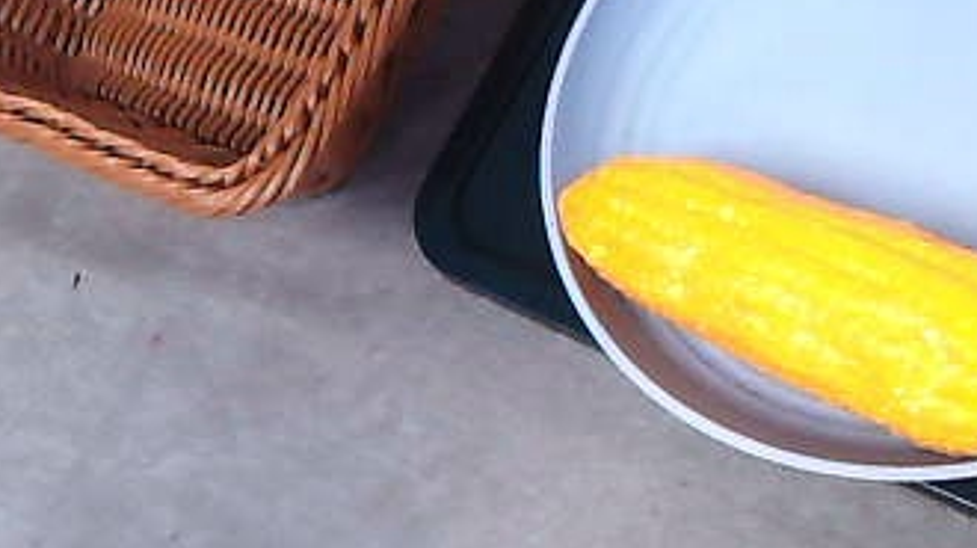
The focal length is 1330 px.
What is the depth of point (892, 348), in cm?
29.4
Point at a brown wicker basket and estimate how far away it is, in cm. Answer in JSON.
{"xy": [185, 19], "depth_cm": 46.5}
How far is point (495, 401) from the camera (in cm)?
38.3
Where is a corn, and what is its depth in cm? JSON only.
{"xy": [916, 330], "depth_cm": 29.1}
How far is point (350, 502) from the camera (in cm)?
38.9
